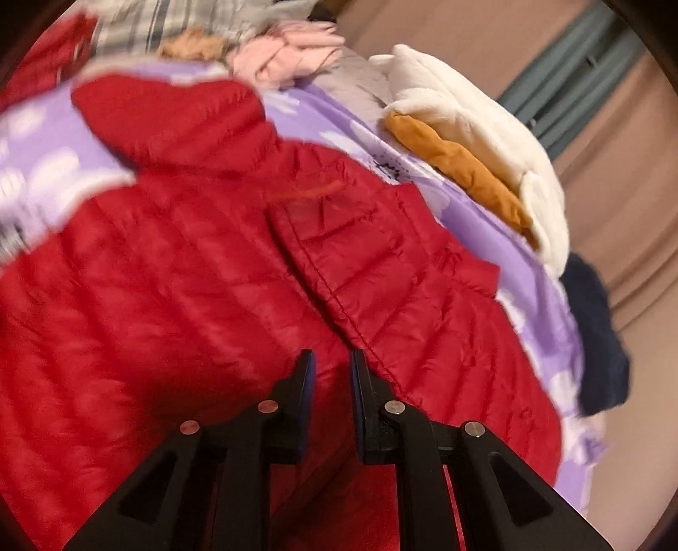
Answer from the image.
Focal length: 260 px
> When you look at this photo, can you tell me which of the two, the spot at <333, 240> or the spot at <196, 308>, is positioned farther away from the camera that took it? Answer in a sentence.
The more distant is the spot at <333, 240>.
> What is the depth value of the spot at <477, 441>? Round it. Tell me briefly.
Maybe 6 cm.
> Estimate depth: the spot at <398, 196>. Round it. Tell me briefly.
Depth: 25 cm.
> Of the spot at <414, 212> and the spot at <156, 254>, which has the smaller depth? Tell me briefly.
Looks like the spot at <156, 254>.
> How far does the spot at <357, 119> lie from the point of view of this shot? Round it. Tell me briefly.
40 cm.
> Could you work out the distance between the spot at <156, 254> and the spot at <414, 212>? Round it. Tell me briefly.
approx 23 cm
